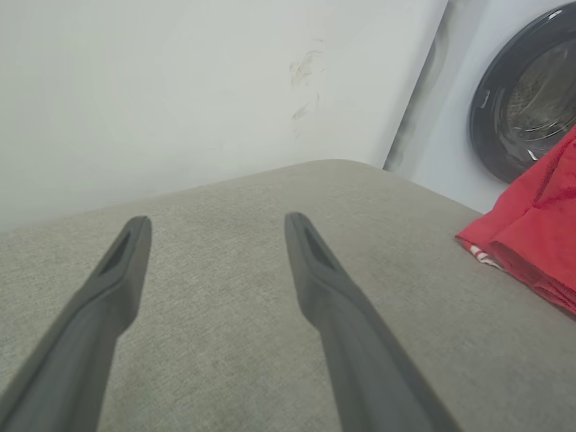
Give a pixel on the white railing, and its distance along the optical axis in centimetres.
I can't tell, because I don't see any white railing.
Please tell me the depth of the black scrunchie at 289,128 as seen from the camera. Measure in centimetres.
There isn't a black scrunchie in this view.
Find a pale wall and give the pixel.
72,65
